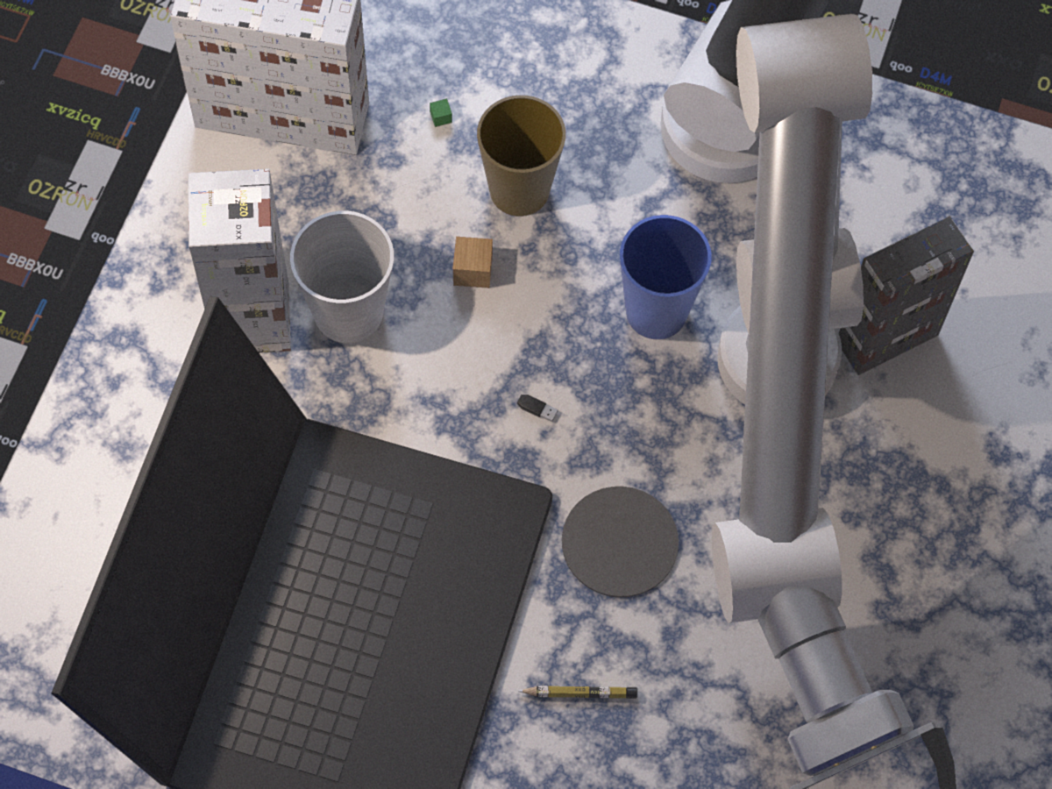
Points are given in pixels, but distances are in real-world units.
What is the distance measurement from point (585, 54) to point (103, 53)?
1.15 meters

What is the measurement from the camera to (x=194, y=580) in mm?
1932

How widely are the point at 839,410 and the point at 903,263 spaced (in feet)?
0.61

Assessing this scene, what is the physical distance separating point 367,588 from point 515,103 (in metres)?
0.47

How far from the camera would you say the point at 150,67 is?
319.5 cm

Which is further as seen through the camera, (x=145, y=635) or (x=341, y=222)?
(x=341, y=222)

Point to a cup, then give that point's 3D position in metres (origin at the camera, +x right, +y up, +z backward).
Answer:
[344,272], at (-0.168, 0.113, -2.134)

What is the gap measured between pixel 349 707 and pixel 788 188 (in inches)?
22.77

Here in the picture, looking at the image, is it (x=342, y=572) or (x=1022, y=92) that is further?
(x=1022, y=92)

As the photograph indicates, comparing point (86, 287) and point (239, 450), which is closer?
point (239, 450)

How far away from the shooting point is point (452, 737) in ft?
6.45

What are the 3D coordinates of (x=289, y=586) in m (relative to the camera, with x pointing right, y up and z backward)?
(-0.206, -0.168, -2.018)

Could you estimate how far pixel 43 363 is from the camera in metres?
3.01

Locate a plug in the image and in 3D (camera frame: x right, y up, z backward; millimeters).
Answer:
[536, 407], at (10, -12, -2097)

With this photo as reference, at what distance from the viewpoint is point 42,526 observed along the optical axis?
2.05 metres

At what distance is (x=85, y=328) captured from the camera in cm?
212.9

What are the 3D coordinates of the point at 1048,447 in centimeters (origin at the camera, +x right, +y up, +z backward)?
(47.4, -4.8, -209.8)

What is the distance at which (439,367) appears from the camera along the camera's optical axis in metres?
2.12

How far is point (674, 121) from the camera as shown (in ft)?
7.18
